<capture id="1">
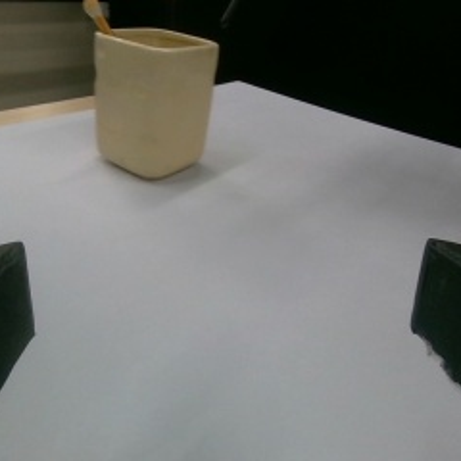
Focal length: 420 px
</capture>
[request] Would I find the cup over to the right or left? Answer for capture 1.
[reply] left
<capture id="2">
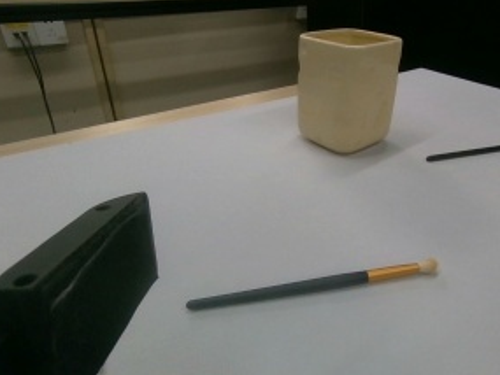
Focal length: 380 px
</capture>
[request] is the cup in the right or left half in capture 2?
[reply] right
